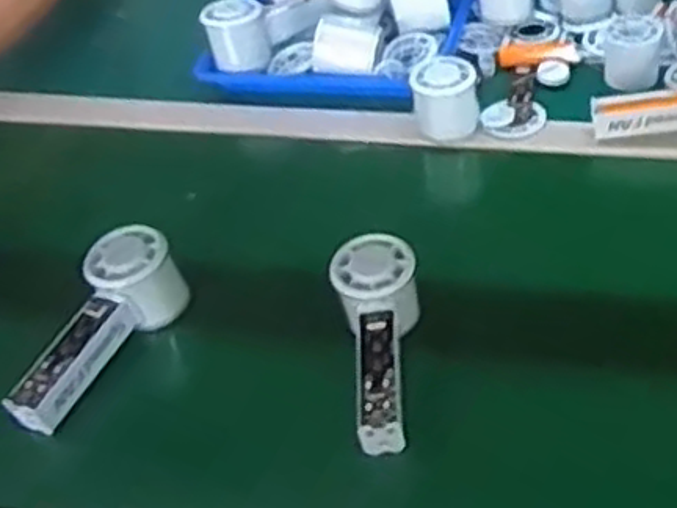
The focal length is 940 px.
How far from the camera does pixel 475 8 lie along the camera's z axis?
3.091 ft

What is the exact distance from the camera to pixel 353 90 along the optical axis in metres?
0.88

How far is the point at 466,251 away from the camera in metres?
0.90

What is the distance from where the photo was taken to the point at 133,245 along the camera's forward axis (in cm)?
70.0

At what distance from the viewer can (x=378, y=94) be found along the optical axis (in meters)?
0.87

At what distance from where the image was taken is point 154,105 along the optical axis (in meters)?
0.99

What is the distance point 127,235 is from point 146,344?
9.2 cm

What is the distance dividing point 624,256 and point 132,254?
445mm

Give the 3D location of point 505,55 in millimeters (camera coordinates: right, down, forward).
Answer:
(161, -188, 877)

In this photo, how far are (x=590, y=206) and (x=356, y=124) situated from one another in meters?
0.23

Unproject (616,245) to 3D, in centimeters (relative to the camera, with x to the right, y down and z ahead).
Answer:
(26.8, -0.8, 86.5)

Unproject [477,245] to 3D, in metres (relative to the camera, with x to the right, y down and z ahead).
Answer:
(0.138, -0.009, 0.899)

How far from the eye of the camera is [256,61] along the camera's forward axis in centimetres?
93.5

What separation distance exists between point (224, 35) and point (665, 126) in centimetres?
41.5

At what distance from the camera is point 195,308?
2.410ft

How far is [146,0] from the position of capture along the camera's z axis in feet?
3.73
